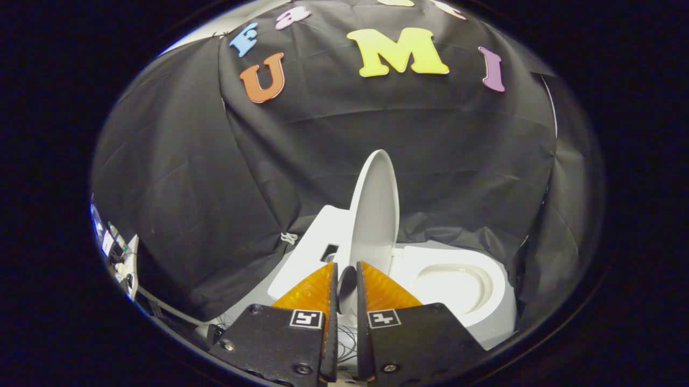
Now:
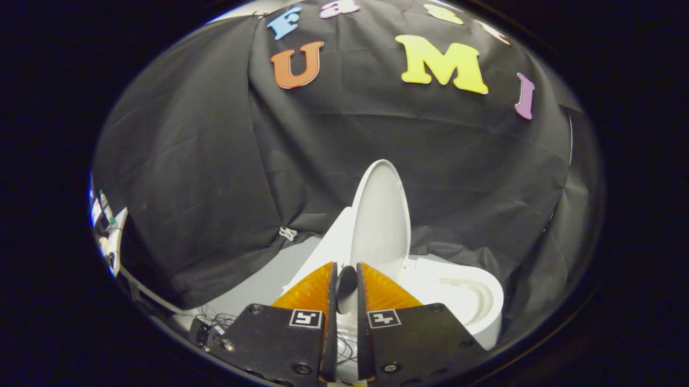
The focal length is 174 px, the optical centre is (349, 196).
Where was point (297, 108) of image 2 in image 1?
[273, 119]
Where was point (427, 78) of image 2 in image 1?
[385, 69]
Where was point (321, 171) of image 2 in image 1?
[308, 175]
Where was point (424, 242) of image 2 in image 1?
[422, 229]
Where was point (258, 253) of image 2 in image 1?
[264, 260]
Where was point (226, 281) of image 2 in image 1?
[239, 290]
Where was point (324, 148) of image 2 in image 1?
[306, 153]
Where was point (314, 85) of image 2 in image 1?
[283, 95]
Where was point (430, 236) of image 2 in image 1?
[426, 222]
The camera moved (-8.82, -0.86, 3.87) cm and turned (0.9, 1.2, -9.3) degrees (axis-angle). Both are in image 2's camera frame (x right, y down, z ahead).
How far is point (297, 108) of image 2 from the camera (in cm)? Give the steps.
In image 1: (273, 119)
Lens distortion: too large to triangulate
Depth by eye ≈ 82.5 cm
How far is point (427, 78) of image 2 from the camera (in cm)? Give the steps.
In image 1: (385, 69)
Lens distortion: too large to triangulate
Depth by eye ≈ 52.2 cm
